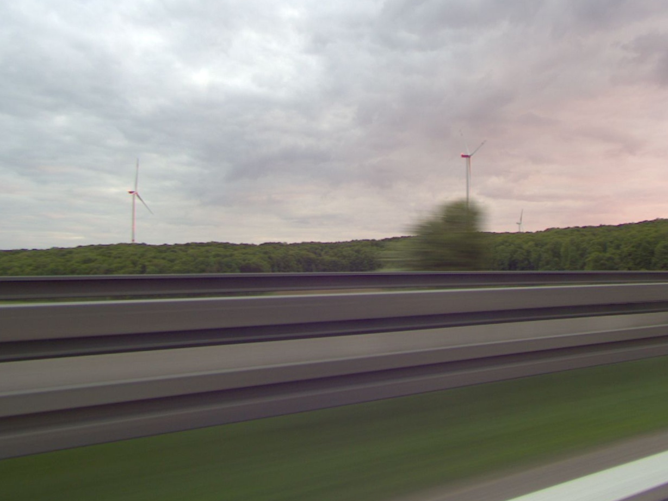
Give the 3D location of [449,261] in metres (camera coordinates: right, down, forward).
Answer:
(5.76, 0.53, 26.37)

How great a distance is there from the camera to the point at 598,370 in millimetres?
5792

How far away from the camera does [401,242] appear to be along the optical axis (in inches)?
1105

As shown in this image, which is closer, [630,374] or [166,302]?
[166,302]

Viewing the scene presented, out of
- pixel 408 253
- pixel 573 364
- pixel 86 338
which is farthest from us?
pixel 408 253

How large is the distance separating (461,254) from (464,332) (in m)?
17.0

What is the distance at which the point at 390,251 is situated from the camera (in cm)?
2821

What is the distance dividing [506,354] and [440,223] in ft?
80.7

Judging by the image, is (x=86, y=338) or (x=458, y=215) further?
(x=458, y=215)

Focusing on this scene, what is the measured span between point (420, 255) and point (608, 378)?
21280 millimetres

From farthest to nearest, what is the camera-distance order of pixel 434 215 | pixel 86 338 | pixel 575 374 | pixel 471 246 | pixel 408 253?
pixel 434 215, pixel 408 253, pixel 471 246, pixel 575 374, pixel 86 338

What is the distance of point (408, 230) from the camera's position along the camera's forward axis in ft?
90.3

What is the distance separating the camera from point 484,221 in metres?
29.0

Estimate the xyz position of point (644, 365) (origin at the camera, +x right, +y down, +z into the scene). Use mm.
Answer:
(3612, 1277, 6141)

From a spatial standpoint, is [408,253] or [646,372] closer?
[646,372]

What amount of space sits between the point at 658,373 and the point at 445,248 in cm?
2098

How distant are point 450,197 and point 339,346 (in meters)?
22.6

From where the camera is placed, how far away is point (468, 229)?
2630 cm

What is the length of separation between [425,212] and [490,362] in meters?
23.7

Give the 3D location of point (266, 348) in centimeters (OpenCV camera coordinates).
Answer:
(-103, 145, 827)

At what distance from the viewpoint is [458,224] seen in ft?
91.9

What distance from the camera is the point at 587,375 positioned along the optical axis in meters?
5.59

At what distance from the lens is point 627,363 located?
19.7ft
